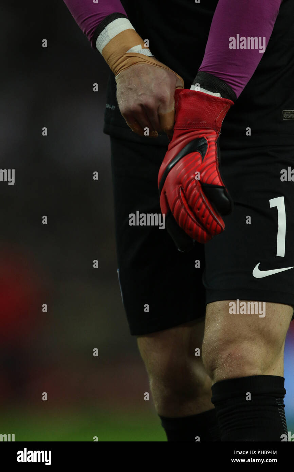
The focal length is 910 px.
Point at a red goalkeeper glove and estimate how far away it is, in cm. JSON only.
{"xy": [195, 170], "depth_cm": 138.4}
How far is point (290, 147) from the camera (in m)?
1.473
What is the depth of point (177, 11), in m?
1.564
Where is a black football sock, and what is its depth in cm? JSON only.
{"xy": [251, 408], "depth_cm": 133.2}
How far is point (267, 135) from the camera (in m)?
1.472
